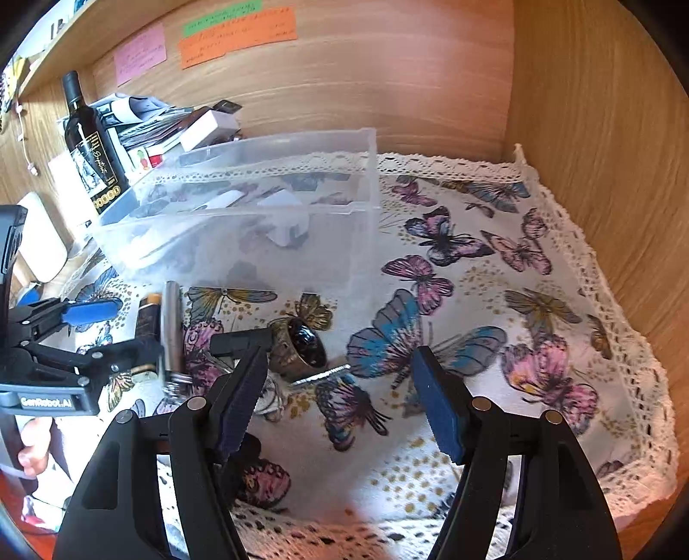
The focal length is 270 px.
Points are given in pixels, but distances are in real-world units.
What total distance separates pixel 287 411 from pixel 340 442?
0.110 feet

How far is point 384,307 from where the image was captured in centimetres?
17.4

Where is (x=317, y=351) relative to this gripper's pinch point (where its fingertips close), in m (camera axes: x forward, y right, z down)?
(0.023, -0.014, 0.002)

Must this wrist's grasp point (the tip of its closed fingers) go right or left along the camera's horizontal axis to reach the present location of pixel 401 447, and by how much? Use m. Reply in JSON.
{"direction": "right", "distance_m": 0.026}

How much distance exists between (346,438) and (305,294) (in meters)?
0.10

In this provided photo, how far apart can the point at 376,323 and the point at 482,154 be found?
353mm

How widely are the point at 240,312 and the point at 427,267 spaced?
0.14 metres

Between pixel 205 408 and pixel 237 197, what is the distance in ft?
0.83

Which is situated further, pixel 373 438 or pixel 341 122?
pixel 341 122

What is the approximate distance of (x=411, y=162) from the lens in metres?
0.31

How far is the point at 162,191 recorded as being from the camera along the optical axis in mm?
320

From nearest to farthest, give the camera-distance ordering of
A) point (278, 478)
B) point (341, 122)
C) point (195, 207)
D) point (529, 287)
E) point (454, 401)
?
point (454, 401) → point (278, 478) → point (529, 287) → point (195, 207) → point (341, 122)

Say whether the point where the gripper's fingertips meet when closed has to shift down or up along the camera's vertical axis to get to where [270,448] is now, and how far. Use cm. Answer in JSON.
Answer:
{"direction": "down", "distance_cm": 4.7}

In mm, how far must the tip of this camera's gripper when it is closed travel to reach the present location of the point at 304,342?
34

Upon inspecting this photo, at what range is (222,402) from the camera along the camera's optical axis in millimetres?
70

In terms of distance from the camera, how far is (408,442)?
97mm

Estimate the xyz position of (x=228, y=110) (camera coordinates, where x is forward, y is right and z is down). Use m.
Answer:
(0.329, -0.175, -0.277)

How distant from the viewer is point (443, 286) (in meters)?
0.18

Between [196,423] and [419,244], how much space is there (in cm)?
20.2

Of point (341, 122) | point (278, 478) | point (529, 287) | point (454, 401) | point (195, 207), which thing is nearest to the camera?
point (454, 401)

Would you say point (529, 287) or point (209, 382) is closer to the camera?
point (209, 382)

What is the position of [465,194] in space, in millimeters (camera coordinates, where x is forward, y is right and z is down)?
(267, 146, -104)

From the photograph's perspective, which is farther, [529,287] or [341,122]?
[341,122]

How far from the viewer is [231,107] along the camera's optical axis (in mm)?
326

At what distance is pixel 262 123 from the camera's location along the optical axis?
0.36 metres

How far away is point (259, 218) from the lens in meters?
0.14

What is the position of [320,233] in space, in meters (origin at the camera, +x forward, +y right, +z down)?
(0.143, -0.010, -0.028)
